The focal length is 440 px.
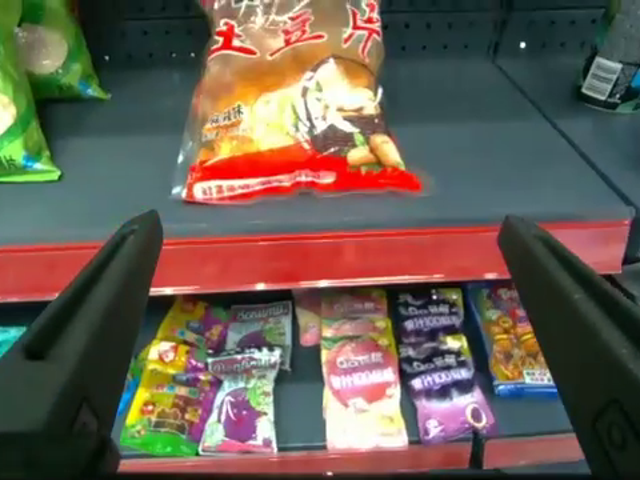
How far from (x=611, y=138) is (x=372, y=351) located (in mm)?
398

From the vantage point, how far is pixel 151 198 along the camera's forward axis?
329mm

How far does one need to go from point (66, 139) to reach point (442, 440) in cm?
57.6

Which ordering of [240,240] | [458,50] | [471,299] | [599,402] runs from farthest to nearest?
[471,299]
[458,50]
[240,240]
[599,402]

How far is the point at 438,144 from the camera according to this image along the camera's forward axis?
0.391 metres

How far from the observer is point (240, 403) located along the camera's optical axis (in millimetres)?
604

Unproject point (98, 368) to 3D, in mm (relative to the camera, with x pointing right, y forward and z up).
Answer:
(-43, 83, -25)

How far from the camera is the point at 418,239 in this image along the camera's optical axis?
0.310m

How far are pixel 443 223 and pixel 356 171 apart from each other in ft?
0.238

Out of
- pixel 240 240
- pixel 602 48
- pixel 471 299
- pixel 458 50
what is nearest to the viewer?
pixel 240 240

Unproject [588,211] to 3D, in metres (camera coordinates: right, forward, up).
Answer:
(0.194, 0.328, 0.021)

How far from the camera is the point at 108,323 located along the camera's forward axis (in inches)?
3.48

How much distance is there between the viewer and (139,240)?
108 mm

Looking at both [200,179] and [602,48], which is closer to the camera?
[200,179]

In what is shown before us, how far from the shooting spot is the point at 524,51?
0.534 metres

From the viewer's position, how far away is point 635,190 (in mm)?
350

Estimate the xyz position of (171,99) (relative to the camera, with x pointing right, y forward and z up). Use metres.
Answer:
(-0.154, 0.449, 0.144)

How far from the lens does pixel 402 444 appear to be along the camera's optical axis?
0.598 m

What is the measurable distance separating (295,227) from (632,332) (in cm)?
23.1

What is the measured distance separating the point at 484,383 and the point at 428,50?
1.523 feet

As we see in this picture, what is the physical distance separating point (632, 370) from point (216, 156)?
28.7 cm

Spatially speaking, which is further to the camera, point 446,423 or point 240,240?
point 446,423
